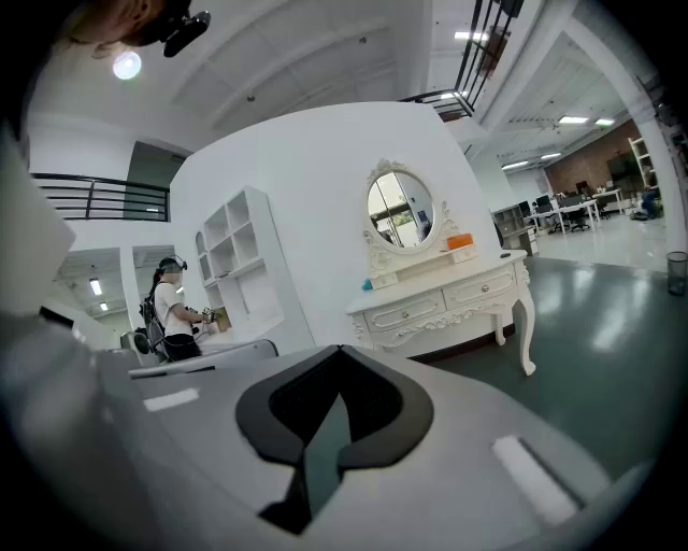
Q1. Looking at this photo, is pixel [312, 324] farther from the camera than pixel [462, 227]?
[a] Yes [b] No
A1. [a] Yes

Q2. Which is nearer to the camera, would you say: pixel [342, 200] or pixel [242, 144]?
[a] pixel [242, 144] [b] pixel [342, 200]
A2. [b] pixel [342, 200]

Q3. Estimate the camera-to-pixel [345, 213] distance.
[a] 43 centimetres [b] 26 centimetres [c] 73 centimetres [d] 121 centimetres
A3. [d] 121 centimetres

